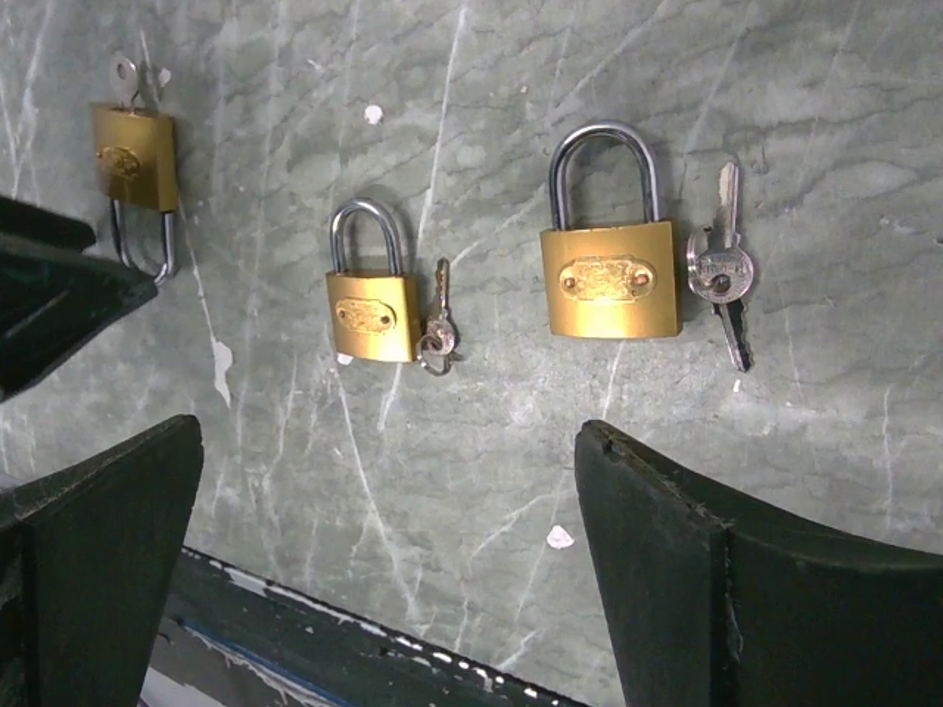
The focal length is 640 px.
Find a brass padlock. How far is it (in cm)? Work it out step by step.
Position in the image: (612, 290)
Endpoints: (542, 238), (671, 225)
Apparent span = sqrt((671 - 542)**2 + (238 - 225)**2) = 130 px
True span ~ 3.4 cm
Depth = focal length * true span / apparent span = 640 * 3.4 / 130 = 16.7 cm
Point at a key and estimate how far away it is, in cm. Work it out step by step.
Position in the image: (730, 310)
Endpoints: (728, 303), (749, 368)
Apparent span = sqrt((749 - 728)**2 + (368 - 303)**2) = 68 px
True span ~ 1.9 cm
Depth = focal length * true span / apparent span = 640 * 1.9 / 68 = 17.9 cm
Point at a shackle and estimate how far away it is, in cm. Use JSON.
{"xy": [603, 128], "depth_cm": 16.7}
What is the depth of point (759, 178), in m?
0.157
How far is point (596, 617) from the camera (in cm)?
22.8
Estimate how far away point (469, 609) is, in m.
0.264
